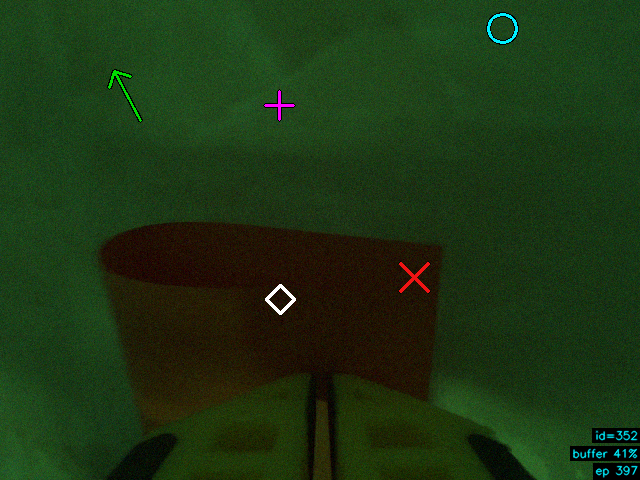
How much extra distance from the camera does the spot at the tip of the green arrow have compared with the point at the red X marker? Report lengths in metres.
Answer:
0.035 m
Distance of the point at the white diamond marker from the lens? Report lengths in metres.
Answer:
0.098 m
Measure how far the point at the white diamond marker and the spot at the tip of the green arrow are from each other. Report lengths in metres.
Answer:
0.099 m
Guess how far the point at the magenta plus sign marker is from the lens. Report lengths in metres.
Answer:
0.108 m
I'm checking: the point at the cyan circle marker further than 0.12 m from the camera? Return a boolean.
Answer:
false
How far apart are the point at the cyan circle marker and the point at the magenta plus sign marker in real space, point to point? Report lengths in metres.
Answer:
0.057 m
